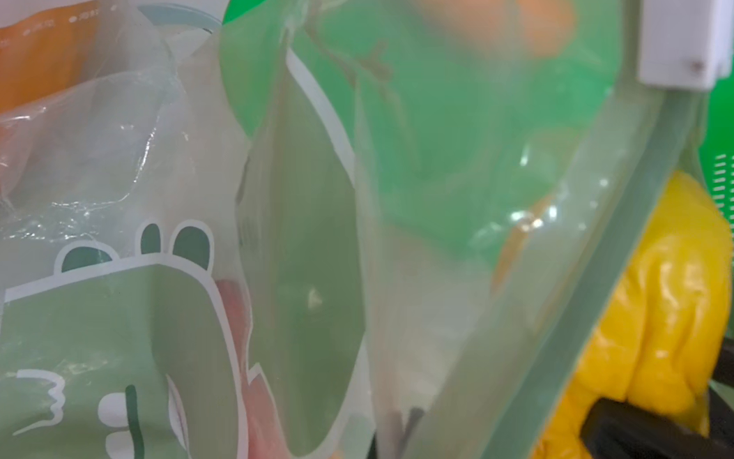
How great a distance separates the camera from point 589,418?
0.379ft

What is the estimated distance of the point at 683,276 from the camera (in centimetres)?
10.5

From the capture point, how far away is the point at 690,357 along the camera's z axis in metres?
0.108

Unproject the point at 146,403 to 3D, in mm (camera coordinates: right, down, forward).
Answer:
(-104, 76, 247)

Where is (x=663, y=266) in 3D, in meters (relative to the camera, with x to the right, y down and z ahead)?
(0.069, 0.008, 0.105)

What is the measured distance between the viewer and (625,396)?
0.114 m

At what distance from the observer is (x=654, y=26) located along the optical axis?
0.058 metres

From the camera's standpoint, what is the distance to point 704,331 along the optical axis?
0.351 ft

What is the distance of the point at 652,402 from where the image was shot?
0.363 ft

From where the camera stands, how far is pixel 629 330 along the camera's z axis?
0.357ft

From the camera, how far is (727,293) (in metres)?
0.108

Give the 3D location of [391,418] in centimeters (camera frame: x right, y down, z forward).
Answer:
(0.5, 3.2, 9.1)
